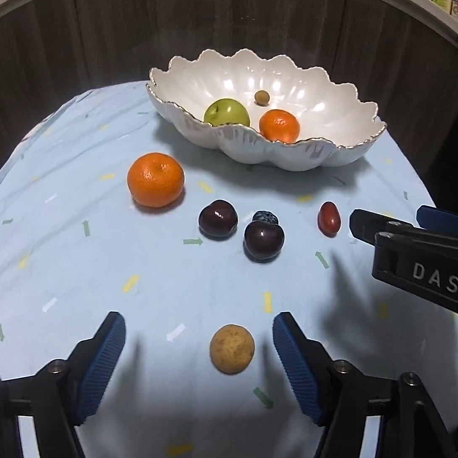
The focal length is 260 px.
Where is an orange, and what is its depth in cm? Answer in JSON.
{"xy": [156, 178], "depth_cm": 19.3}
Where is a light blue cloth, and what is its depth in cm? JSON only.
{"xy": [24, 277], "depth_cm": 17.4}
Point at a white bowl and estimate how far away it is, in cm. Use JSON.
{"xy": [326, 109], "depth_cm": 29.7}
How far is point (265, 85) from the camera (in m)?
0.330
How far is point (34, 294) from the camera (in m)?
0.166
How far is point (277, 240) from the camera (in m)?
0.175
